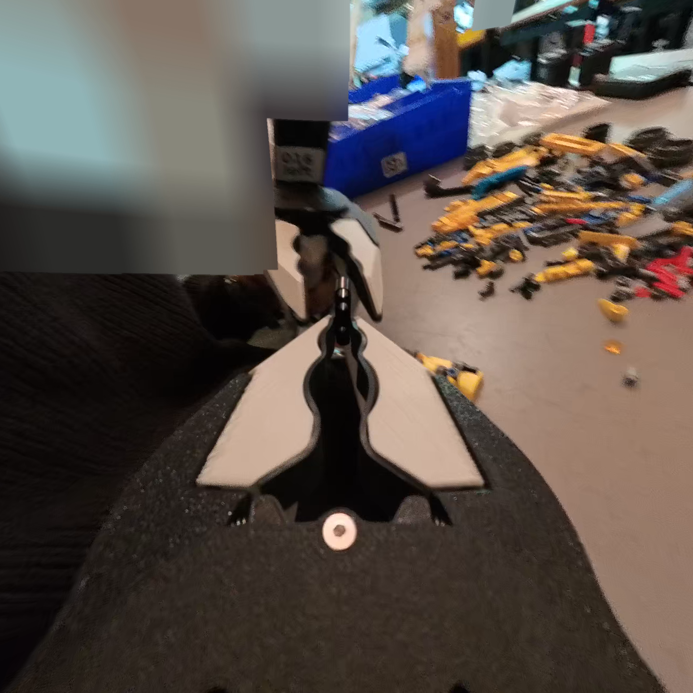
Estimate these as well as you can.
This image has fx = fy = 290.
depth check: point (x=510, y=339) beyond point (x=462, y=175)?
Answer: nope
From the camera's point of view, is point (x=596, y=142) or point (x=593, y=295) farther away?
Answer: point (x=596, y=142)
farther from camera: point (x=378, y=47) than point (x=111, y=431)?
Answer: yep
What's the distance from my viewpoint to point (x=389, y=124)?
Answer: 48.0 cm
